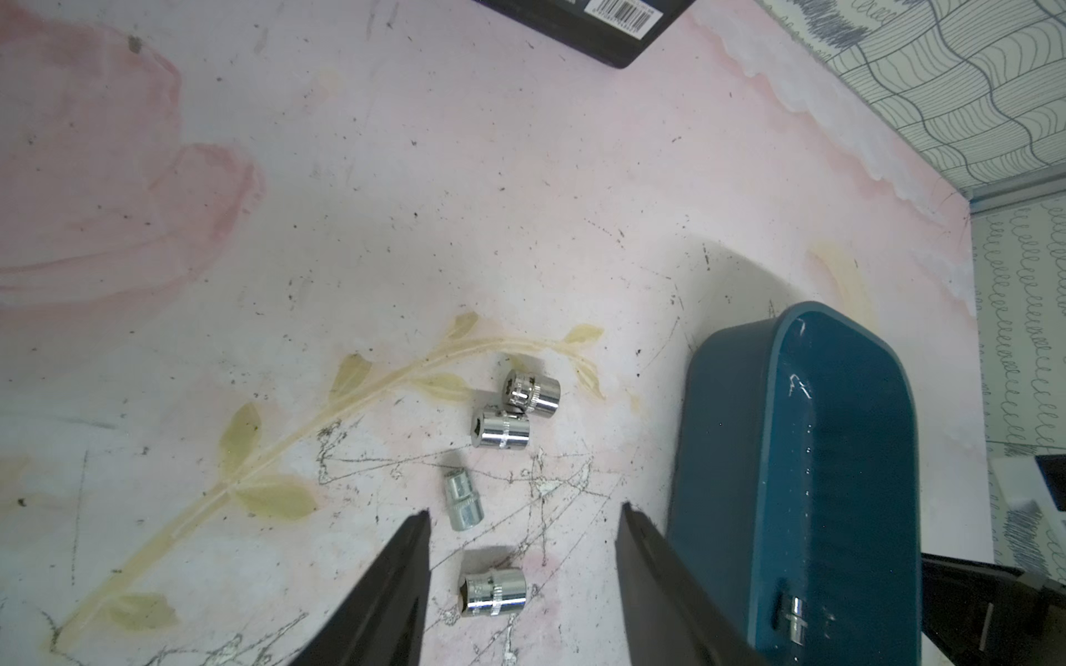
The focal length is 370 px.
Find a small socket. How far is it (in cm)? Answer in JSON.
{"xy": [531, 392], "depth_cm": 18.8}
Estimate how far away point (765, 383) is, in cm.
19.8
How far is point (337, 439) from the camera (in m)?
0.17
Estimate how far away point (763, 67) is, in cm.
34.6
